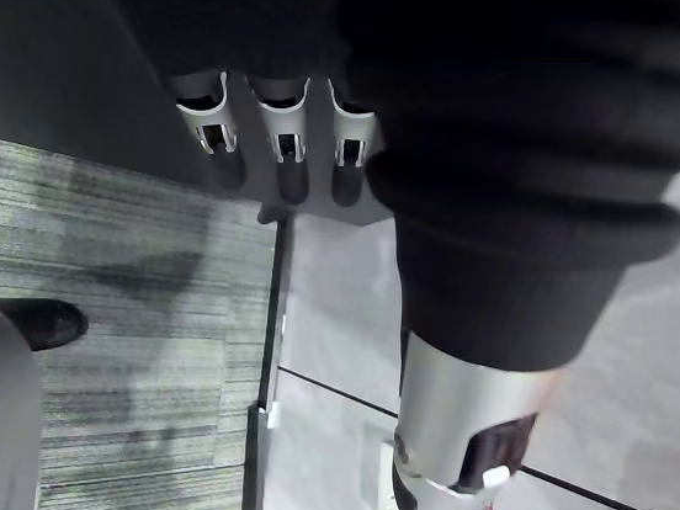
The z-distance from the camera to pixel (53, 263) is 57 centimetres.
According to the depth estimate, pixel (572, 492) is 24 centimetres from the camera.
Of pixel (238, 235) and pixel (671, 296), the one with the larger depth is pixel (238, 235).
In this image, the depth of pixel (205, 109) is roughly 13 centimetres.
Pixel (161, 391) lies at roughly 62 centimetres from the camera.
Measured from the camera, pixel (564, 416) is 25 centimetres away.
